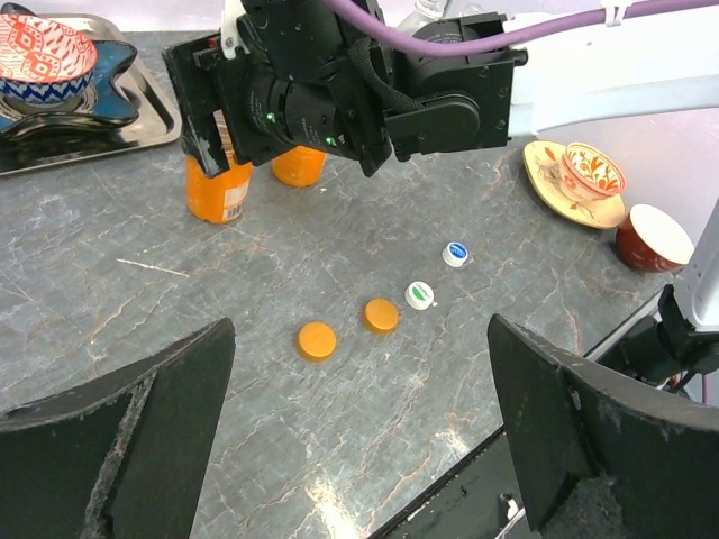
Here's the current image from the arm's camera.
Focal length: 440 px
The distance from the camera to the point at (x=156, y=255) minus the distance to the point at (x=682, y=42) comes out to twenty centimetres.
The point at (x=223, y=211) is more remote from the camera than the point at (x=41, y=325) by ten centimetres.
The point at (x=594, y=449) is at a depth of eight centimetres.
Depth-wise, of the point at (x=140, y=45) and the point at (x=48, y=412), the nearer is the point at (x=48, y=412).
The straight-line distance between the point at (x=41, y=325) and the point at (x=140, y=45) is forty-four centimetres.
